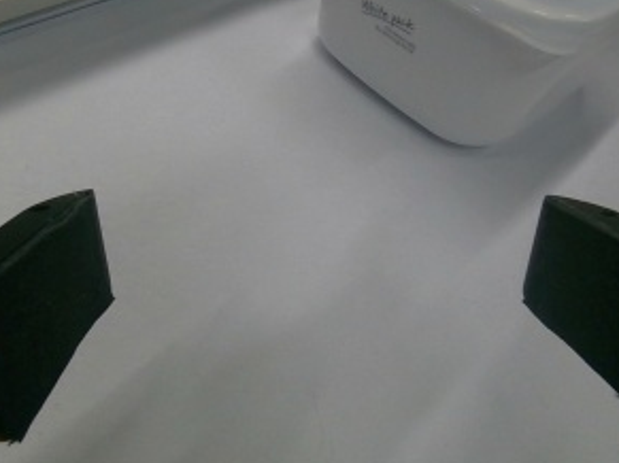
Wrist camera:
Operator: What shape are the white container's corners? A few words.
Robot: Smoothly rounded
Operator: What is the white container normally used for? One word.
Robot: Storage
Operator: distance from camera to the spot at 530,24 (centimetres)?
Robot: Somewhere near 13.9cm.
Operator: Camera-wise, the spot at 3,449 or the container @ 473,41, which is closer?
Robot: I'd say the spot at 3,449.
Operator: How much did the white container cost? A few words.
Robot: Can't tell from the photo
